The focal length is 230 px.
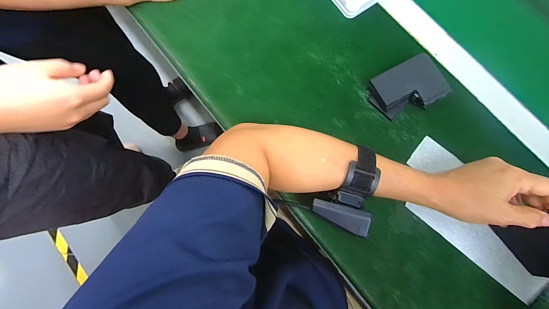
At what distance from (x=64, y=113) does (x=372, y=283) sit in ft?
1.332

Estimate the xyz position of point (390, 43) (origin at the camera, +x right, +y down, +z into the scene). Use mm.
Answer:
(173, -165, 347)

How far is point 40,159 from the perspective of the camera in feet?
1.362

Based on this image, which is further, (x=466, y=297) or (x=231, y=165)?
(x=466, y=297)

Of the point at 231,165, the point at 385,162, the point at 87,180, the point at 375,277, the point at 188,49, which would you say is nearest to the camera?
the point at 231,165

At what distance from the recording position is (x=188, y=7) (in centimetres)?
35.4

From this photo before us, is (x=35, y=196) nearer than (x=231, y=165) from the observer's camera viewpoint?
No

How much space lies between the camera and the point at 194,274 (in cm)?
14.1

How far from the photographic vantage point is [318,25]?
1.149 ft

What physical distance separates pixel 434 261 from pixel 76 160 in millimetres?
657

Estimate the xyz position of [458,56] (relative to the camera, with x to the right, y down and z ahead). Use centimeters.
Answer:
(28.3, -15.0, 35.7)

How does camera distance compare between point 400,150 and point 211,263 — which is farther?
point 400,150

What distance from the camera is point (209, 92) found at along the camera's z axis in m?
0.334

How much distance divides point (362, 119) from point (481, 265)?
24.5cm

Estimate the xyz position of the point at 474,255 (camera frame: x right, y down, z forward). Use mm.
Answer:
(264, 133, 307)

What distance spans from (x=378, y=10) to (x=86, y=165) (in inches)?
24.99

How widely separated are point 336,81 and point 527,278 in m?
0.360

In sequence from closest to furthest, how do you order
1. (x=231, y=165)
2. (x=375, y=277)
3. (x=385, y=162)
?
1. (x=231, y=165)
2. (x=385, y=162)
3. (x=375, y=277)

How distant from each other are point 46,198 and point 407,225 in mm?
617

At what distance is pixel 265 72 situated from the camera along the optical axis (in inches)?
13.39

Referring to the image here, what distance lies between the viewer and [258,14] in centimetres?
35.6

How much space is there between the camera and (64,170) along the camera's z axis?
460 mm

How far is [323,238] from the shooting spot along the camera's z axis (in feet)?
1.005
